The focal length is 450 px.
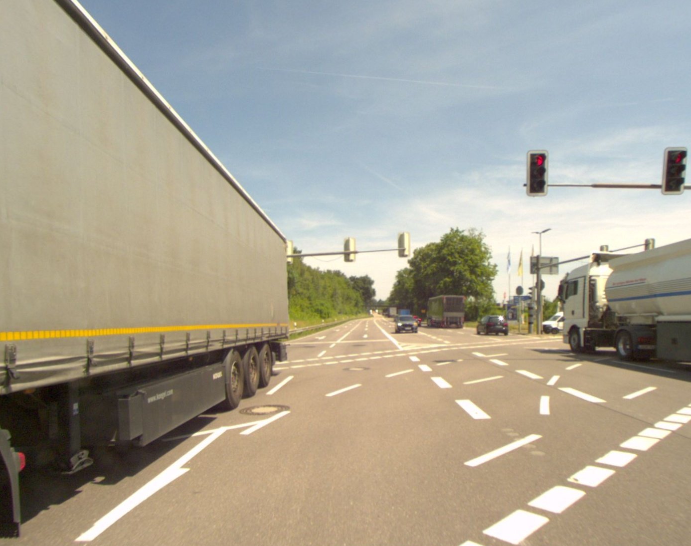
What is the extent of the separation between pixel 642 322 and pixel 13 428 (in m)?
16.0

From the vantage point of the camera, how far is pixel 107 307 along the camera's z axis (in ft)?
12.9

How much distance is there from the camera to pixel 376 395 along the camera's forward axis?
30.7 ft

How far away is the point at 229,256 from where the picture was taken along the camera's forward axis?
769cm

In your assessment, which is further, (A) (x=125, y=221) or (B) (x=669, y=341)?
(B) (x=669, y=341)

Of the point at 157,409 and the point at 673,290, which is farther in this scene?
the point at 673,290

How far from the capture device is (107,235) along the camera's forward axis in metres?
4.06

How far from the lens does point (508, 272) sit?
65.0 meters

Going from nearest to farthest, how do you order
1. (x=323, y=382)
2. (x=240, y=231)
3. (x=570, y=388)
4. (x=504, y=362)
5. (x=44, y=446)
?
(x=44, y=446) → (x=240, y=231) → (x=570, y=388) → (x=323, y=382) → (x=504, y=362)

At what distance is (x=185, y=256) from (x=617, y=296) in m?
15.6

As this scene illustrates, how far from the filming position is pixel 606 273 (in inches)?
635

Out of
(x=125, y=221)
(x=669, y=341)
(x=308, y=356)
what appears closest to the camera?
(x=125, y=221)

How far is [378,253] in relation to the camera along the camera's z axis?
24.4m

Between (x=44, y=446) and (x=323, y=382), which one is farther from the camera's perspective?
(x=323, y=382)

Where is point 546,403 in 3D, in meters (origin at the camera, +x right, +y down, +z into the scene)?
(3.88, 2.53, 8.49)

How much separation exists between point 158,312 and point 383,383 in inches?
304

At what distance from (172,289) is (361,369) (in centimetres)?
981

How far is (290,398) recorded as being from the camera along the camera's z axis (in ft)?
31.3

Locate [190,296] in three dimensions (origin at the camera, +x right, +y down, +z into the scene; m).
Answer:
(-1.96, 0.32, 5.77)

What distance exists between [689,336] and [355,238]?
1544 cm

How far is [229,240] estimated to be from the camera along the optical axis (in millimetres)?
7658

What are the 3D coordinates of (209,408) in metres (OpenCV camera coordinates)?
(-1.94, 1.93, 6.32)

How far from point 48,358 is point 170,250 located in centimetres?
236
